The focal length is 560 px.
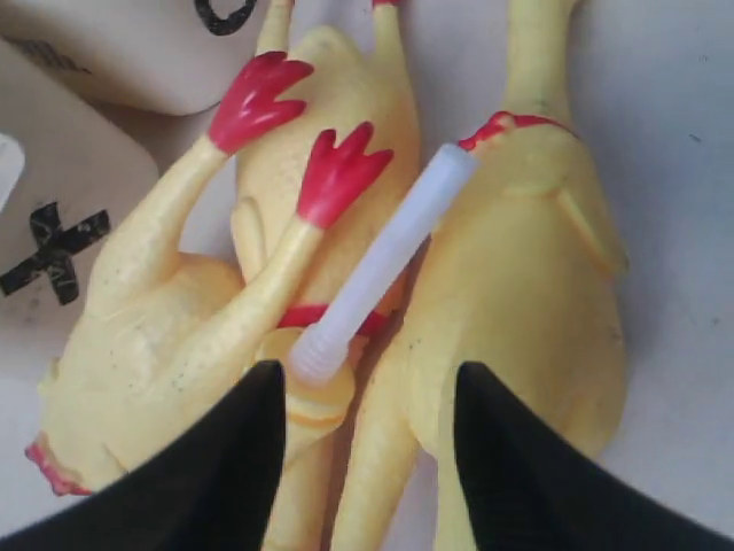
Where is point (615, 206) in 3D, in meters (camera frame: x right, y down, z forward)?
(0.108, -0.019, 0.246)

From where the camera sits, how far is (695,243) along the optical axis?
0.748 ft

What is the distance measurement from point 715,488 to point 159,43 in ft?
1.064

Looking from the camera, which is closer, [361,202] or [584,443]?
[584,443]

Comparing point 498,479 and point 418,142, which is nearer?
point 498,479

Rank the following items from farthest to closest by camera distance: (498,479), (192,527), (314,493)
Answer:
(314,493)
(498,479)
(192,527)

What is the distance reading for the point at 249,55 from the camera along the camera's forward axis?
1.170ft

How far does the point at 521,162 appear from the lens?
0.639 feet

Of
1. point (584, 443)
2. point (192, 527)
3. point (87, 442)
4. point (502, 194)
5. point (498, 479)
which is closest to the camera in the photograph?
point (192, 527)

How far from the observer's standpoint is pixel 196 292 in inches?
9.32

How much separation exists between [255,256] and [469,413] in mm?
142

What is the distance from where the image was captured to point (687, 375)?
213mm

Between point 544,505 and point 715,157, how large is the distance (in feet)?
0.719

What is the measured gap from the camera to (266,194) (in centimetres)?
22.5

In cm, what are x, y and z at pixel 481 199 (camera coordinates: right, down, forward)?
(4.1, -1.8, 19.8)

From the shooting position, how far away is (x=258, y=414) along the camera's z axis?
0.310ft

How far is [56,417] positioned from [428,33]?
0.892ft

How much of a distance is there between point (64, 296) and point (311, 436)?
7.25 inches

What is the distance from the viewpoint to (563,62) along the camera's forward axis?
242mm

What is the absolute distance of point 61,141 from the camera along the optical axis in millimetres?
286

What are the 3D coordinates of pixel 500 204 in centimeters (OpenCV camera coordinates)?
(4.6, -1.5, 19.2)

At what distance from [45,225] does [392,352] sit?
0.197 m

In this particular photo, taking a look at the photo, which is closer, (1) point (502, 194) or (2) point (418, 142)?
(1) point (502, 194)
